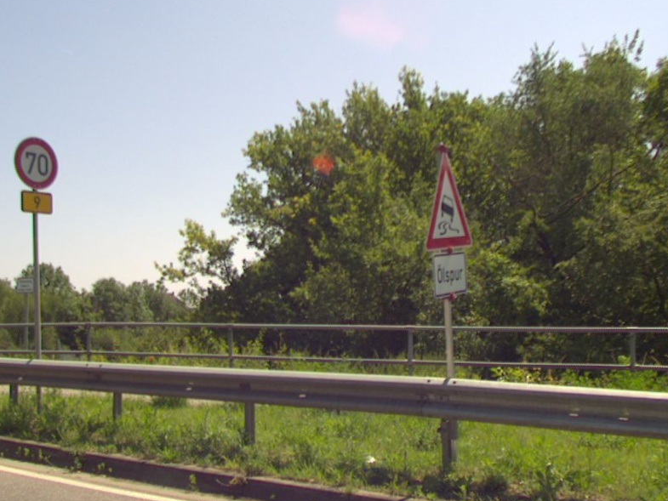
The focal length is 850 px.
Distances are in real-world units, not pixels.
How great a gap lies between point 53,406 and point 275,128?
67.9 ft

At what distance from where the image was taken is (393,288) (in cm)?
2040

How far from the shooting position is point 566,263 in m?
20.0

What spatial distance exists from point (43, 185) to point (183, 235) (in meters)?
18.5

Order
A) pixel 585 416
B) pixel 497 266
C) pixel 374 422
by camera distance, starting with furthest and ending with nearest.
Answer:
pixel 497 266, pixel 374 422, pixel 585 416

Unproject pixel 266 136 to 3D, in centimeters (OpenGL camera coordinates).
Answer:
(-257, 416, -3211)

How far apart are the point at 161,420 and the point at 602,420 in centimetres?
485

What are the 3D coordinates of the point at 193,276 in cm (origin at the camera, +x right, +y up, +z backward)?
(-472, -87, -2808)

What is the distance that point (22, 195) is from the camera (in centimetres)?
942

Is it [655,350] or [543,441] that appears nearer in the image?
[543,441]

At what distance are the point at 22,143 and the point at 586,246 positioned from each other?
1557 centimetres

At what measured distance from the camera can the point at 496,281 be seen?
74.5 ft

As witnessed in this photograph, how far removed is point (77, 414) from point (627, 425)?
5.67 m

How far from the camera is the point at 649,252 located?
19.3 meters

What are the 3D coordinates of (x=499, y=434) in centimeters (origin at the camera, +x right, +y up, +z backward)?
(154, -168, -805)

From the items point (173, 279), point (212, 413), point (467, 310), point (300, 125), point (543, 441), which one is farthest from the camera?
point (300, 125)

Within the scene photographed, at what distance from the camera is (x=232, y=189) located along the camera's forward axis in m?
34.0

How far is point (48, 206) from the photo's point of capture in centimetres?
966

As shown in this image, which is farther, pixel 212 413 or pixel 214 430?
pixel 212 413

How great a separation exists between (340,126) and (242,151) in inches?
208

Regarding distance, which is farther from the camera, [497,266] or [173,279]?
[173,279]

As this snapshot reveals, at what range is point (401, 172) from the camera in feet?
95.7

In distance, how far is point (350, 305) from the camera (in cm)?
2212
